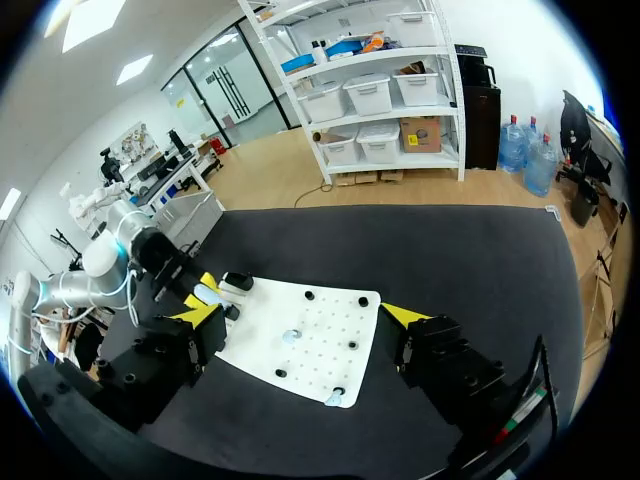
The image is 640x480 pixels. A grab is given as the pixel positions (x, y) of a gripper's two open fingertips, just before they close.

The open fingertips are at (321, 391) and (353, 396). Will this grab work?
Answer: Yes

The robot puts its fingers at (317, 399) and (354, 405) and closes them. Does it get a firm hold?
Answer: Yes

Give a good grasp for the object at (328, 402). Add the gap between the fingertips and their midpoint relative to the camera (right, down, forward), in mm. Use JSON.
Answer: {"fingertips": [[323, 392], [351, 399]], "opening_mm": 35, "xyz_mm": [34, 186, 187]}

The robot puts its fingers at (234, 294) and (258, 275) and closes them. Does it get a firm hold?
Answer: No

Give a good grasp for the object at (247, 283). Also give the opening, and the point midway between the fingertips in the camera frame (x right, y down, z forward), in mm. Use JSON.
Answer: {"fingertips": [[246, 268], [250, 300]], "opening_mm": 72, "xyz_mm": [-103, 88, 354]}

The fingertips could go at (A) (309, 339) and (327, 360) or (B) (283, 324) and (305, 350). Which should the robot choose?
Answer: B

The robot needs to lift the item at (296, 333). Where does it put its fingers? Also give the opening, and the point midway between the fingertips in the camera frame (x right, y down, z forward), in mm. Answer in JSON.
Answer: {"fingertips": [[285, 328], [301, 347]], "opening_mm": 38, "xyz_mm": [-19, 140, 259]}

